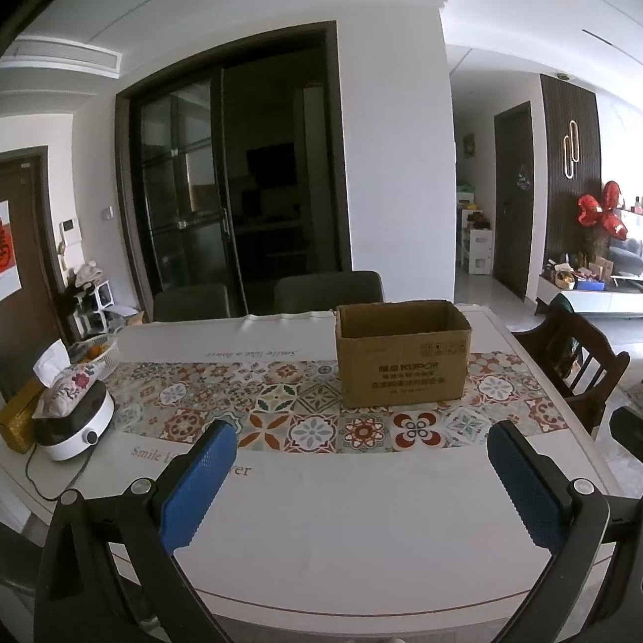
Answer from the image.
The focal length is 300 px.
[request] In the real world, how wide is the cardboard box at 399,353 in millimeters? No need to be exact.
[reply] 226 mm.
[request] How far does the camera sit from the cardboard box at 399,353 in millimeters? No need to be exact.
[reply] 500 mm.
